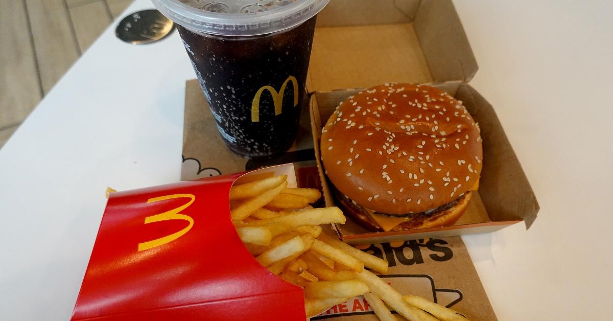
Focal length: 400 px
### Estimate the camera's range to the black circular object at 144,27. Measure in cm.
39.2

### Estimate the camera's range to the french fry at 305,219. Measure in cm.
21.7

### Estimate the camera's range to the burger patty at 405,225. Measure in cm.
27.5

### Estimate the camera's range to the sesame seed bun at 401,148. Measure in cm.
26.3

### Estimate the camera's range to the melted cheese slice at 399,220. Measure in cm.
27.1

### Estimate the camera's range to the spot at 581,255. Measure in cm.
27.2

